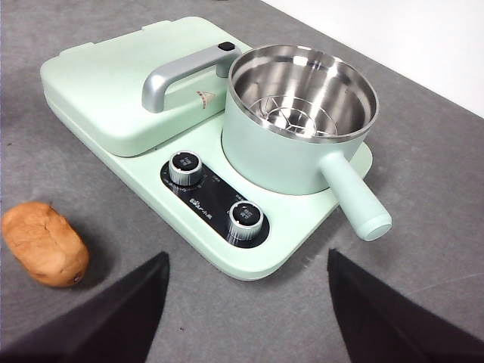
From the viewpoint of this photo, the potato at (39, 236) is 304 millimeters away.
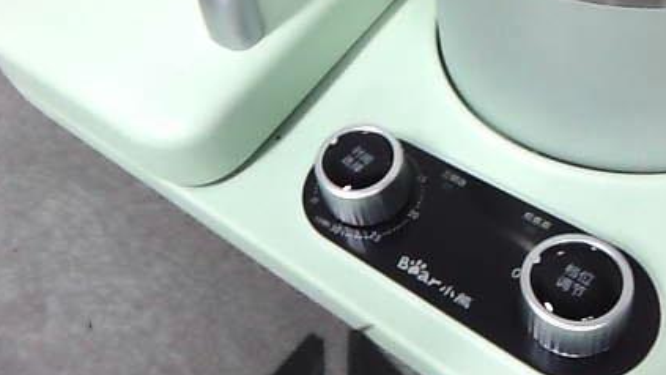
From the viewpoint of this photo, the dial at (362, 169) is 252 millimeters away.
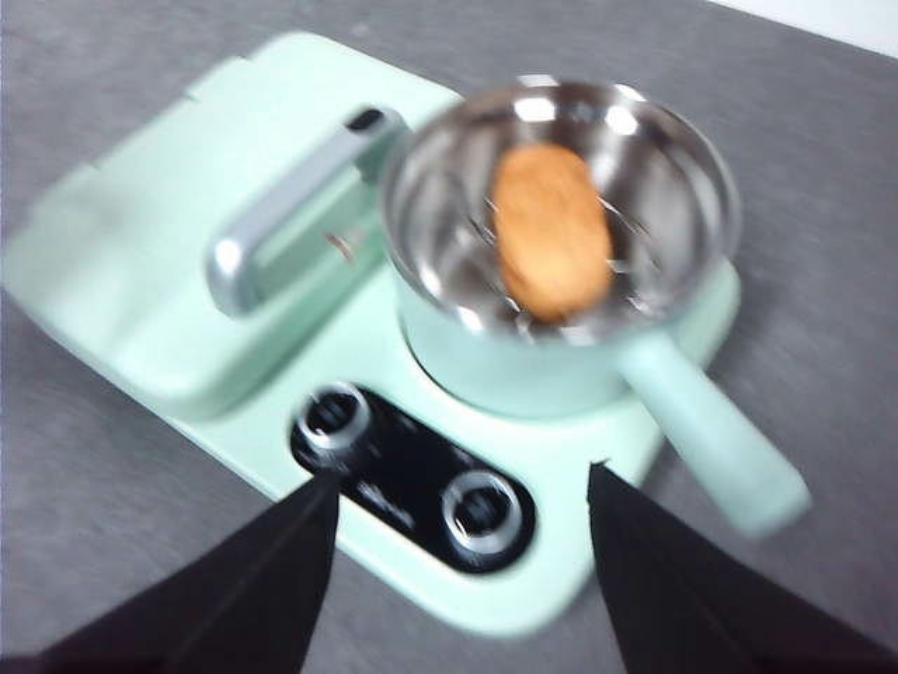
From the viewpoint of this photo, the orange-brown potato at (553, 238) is 276 millimeters away.
